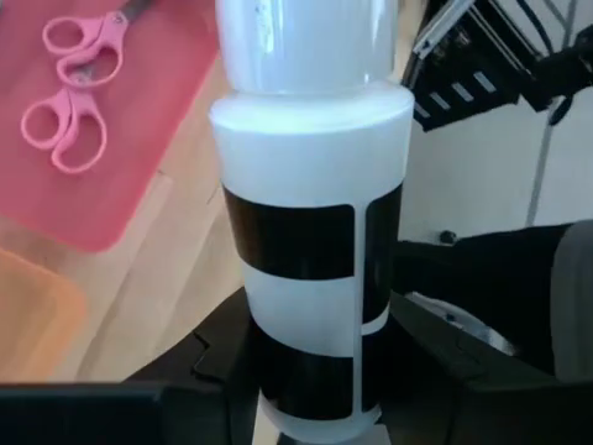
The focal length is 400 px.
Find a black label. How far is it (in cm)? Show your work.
Pixel: (299, 240)
Opposite edges: (233, 231), (353, 246)
Apparent size = sqrt((353 - 233)^2 + (246 - 231)^2) = 121 px
Actual size: about 2.1 cm
Depth = focal length * actual size / apparent size = 400 * 2.1 / 121 = 6.9 cm
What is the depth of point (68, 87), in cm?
29.2
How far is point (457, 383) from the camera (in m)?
0.059
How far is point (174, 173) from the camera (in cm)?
33.9
